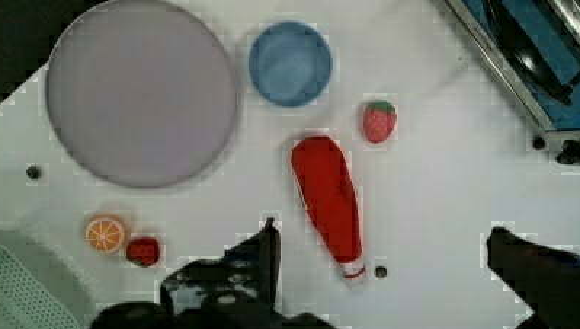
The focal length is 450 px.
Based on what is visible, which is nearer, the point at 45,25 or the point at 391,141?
the point at 391,141

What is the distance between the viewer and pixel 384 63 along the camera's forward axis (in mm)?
600

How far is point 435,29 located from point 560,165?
0.244 metres

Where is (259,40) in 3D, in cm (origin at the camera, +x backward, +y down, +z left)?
(-56.4, -15.7, 3.8)

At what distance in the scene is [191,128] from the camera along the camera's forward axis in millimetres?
583

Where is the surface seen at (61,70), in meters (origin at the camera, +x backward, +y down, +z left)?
(-0.545, -0.113, 0.276)

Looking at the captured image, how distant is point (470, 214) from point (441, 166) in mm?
74

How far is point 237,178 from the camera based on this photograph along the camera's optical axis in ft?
1.975

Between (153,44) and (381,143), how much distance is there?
31.6 centimetres

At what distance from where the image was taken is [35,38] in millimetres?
1103

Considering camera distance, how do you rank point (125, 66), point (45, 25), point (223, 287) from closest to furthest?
point (223, 287) < point (125, 66) < point (45, 25)

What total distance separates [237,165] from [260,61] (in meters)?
0.140

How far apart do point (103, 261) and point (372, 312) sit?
0.361 meters

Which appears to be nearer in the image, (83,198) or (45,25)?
(83,198)

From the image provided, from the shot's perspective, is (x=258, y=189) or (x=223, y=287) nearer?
(x=223, y=287)

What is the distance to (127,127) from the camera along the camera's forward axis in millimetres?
574

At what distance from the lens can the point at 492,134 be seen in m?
0.598

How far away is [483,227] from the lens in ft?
1.950

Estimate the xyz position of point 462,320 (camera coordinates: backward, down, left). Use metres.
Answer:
(-0.591, 0.205, -0.227)

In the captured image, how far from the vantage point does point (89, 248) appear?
600 millimetres

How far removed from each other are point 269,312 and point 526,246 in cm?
9.6

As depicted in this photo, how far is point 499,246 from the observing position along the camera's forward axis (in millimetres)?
158

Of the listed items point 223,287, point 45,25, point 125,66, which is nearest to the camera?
point 223,287
